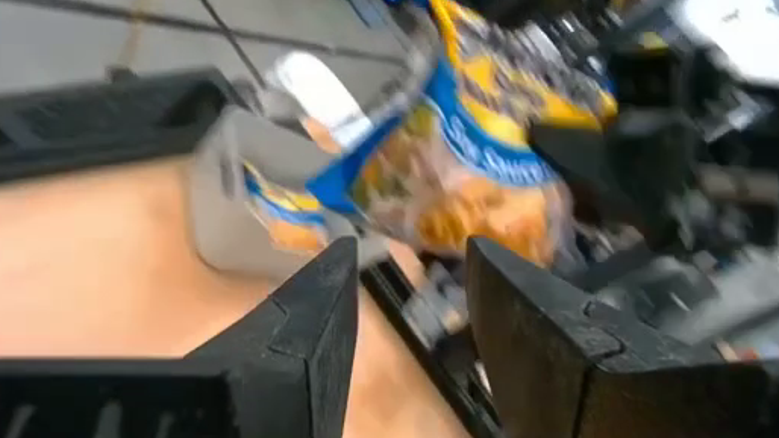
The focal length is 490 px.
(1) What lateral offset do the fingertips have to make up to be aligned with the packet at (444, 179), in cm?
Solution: right 2.0 cm
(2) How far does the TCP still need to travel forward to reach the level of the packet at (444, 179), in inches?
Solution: 3.6 in
